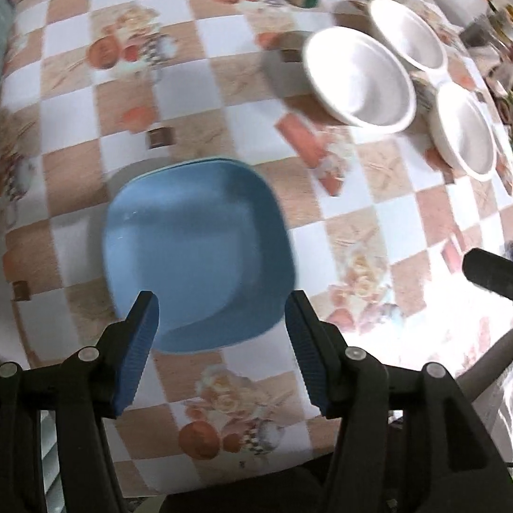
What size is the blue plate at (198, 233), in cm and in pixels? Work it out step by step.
Actual span ≈ 14.4 cm
Edge pixels: (172, 165), (221, 347)
Apparent span = √((221 - 172)² + (347 - 165)²) = 188 px
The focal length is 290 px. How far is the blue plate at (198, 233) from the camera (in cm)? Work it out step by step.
Distance from the camera = focal length × actual span / apparent span = 290 × 14.4 / 188 = 22.2 cm
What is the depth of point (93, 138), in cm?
25.3
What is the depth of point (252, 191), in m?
0.235
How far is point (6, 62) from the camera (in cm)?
25.1
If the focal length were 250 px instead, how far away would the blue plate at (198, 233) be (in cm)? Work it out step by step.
Distance from the camera = focal length × actual span / apparent span = 250 × 14.4 / 188 = 19.1 cm
